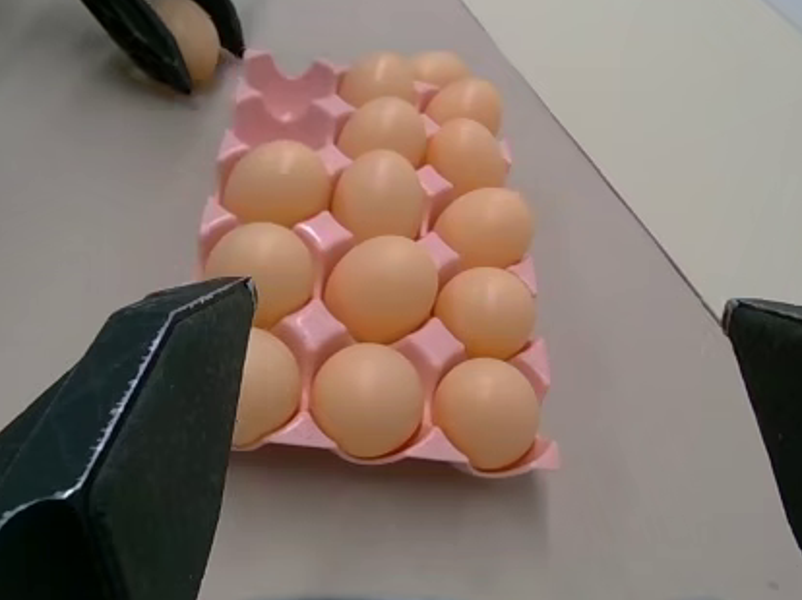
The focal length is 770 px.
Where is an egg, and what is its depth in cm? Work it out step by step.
Location: (365, 391)
Endpoints: (329, 360), (407, 438)
Apparent size = √((407 - 329)² + (438 - 360)²) = 110 px
True size ≈ 3.7 cm
Distance from the camera = focal length × true size / apparent size = 770 × 3.7 / 110 = 25.9 cm
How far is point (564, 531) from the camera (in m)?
0.276
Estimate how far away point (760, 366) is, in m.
0.094
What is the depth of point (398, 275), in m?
0.286
